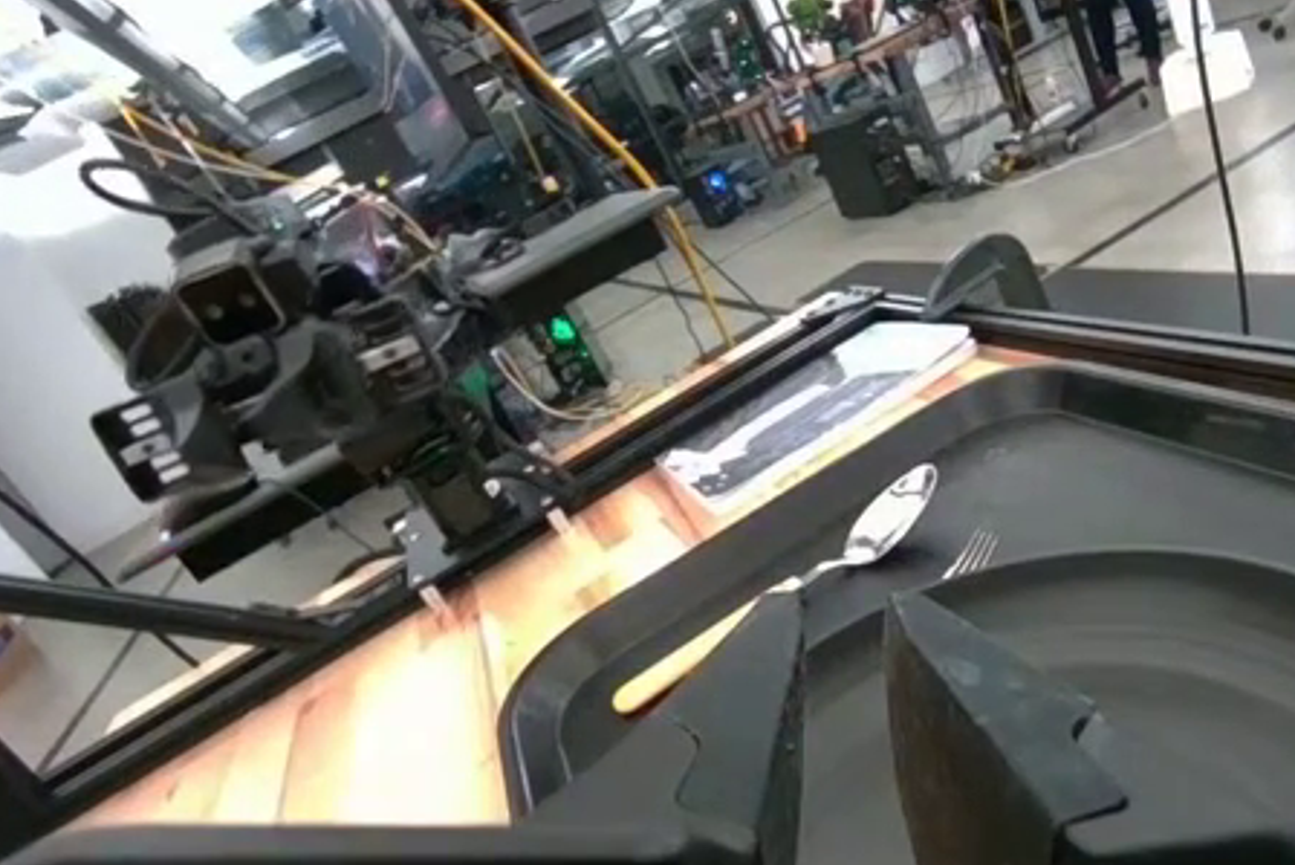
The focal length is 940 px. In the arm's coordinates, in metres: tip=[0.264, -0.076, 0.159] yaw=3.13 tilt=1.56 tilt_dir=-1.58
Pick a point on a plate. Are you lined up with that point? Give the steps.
Plate: pixel (1235, 721)
Where the gripper would land if it went straight down: below the image
Error right in the image ≈ 0.074 m
Error up in the image ≈ 0.156 m
Image right, in the arm's axes = (cos(yaw), sin(yaw)) = (cos(3.13), sin(3.13)) = (-1.000, 0.012)
Image up, in the arm's axes = (-sin(yaw), cos(yaw)) = (-0.012, -1.000)
Move = error right × image right + error up × image up = 0.074 × (-1.000, 0.012) + 0.156 × (-0.012, -1.000) = (-0.076, -0.155) m
Goal = tip + move = (0.264, -0.076) + (-0.076, -0.155) = (0.188, -0.231) m
Distance to move = √((-0.076)² + (-0.155)²) = 0.173 m
Lined up (within 0.02 m)? 0.173 ≥ 0.02, so no
